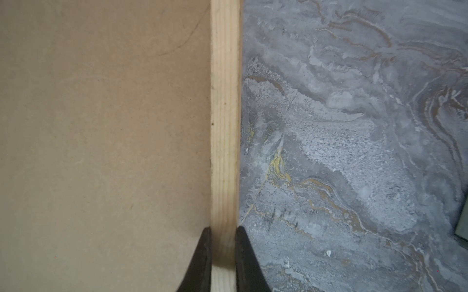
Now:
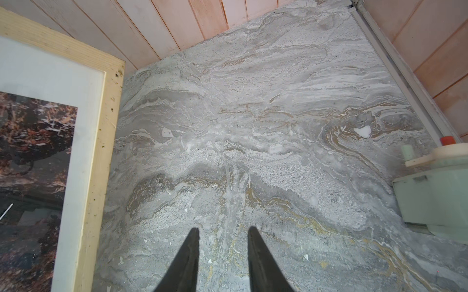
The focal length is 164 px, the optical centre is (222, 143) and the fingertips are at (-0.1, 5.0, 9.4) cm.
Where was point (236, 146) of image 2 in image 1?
[272, 75]
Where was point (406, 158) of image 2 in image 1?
out of view
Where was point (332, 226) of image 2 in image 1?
[373, 225]
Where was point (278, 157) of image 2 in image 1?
[340, 117]
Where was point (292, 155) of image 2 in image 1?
[362, 119]
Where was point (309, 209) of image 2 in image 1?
[354, 202]
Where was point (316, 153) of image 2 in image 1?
[397, 125]
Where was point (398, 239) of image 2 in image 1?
[435, 247]
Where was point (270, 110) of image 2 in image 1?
[357, 17]
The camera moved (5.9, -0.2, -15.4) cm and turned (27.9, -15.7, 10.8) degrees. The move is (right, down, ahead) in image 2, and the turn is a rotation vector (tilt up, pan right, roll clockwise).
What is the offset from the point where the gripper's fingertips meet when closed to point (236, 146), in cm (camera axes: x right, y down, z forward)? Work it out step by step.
Same point in image 1: (272, 75)
Lens distortion: small
Without the rotation = (272, 75) rotated by (-27.9, 15.7, -10.8) degrees = (313, 143)
Shift in x = 313 - 236 = 77 px
Pixels from centre = 313 - 222 = 91 px
Depth = (focal length * move right - pixels from centre * move ahead) / shift = (164 * 5.9 - 91 * (-15.4)) / 77 = (967.6 - (-1401.4)) / 77 = 2369 / 77 = 30.8 cm
Right of the camera = (x - centre x) * depth / focal length = (236 - 222) * 30.8 / 164 = 2.6 cm
Down from the camera = (y - centre y) * depth / focal length = (146 - 143) * 30.8 / 164 = 0.6 cm
Offset = (right, down, depth) - fingertips = (2.6, 0.6, 30.8) - (-0.1, 5.0, 9.4) = (2.7, -4.4, 21.4) cm
If I closed now, would that point be between the fingertips? no
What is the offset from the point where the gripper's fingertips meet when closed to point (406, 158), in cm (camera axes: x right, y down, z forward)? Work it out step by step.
Same point in image 1: out of view, so can't triangulate
Depth ≈ 20.9 cm
Right of the camera ≈ 23.6 cm
Down from the camera ≈ 1.8 cm
Offset = (right, down, depth) - fingertips = (23.6, 1.8, 20.9) - (-0.1, 5.0, 9.4) = (23.7, -3.2, 11.5) cm
If I closed now, would that point be between the fingertips? no
